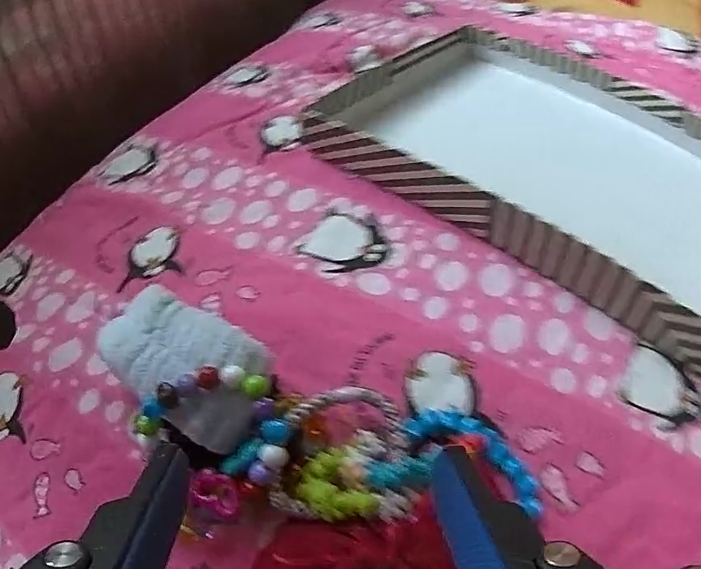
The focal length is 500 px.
1. Which lies at the greater depth: the point at (593, 165) or the point at (550, 34)?
the point at (550, 34)
2. Which lies at the greater depth: the point at (613, 364) or the point at (605, 167)?
the point at (605, 167)
3. Which lies at the greater depth: the point at (2, 50) or the point at (426, 354)?
the point at (2, 50)
